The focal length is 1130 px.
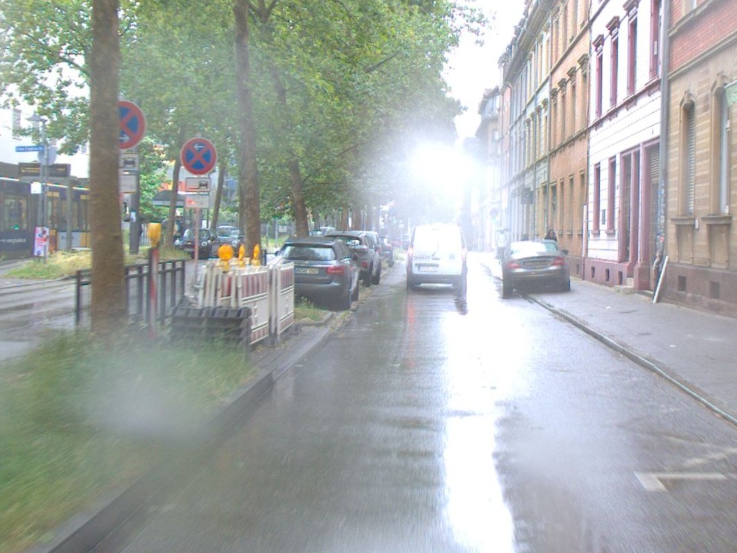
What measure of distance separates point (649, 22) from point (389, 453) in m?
20.5

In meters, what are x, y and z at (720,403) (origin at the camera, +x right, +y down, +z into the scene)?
(3.28, 1.13, 10.37)

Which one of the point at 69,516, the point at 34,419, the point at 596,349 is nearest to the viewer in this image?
the point at 69,516

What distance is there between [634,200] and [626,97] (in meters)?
2.70

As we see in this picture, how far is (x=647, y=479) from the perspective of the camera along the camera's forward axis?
7.32 m

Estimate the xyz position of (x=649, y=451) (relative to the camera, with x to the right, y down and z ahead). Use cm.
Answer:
(208, 124, 829)

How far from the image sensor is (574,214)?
40065 mm

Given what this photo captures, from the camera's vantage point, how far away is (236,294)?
1474cm

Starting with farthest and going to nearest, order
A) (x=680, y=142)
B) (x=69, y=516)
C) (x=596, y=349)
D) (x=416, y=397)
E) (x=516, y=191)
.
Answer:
(x=516, y=191) > (x=680, y=142) > (x=596, y=349) > (x=416, y=397) > (x=69, y=516)

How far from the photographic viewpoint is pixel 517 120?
66.4m

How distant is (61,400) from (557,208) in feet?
127

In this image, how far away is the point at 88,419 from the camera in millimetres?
7927

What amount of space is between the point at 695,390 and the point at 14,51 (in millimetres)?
32046

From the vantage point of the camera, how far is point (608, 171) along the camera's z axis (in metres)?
32.3

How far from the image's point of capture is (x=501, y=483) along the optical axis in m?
7.17

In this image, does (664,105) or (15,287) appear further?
(15,287)

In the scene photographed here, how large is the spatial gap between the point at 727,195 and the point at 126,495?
1589 centimetres

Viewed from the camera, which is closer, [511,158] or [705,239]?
[705,239]

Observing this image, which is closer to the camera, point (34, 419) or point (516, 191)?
point (34, 419)

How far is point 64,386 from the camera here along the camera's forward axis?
9.15 meters

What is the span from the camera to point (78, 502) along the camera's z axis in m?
5.98

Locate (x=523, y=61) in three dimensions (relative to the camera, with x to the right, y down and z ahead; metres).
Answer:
(8.75, -11.52, 63.01)

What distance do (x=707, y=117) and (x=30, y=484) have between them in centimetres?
1703
